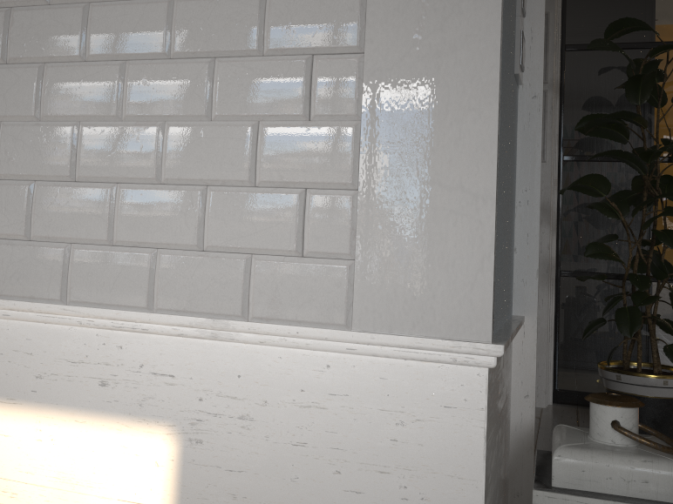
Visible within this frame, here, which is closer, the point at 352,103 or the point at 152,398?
the point at 352,103

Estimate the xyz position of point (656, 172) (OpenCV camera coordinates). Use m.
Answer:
(1.44, -0.36, 3.53)

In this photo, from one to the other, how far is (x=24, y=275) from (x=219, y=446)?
0.51m

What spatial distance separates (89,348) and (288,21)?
730mm

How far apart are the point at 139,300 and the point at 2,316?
0.32 metres

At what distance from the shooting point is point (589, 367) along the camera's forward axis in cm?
390

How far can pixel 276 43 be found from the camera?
1359 millimetres

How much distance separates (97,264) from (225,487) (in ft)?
1.55

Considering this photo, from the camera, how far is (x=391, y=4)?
4.26 ft

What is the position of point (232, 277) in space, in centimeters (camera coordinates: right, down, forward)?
(-19, 4, 138)

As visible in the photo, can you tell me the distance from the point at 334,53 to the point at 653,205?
2.61 m

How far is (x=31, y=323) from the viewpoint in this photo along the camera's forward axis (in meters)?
1.53

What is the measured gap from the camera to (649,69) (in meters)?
3.32

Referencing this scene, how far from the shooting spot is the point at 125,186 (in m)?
1.45

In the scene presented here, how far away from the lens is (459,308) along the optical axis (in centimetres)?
127

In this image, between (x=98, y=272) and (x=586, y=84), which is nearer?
(x=98, y=272)

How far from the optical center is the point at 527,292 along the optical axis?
1.81 m

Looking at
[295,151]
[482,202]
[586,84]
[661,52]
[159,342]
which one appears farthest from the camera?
[586,84]

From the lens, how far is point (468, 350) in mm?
1265

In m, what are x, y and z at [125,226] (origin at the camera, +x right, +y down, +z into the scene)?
(-0.40, -0.05, 1.45)

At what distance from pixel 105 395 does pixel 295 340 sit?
405 millimetres

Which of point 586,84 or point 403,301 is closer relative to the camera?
point 403,301

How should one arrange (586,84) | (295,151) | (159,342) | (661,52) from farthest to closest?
(586,84), (661,52), (159,342), (295,151)
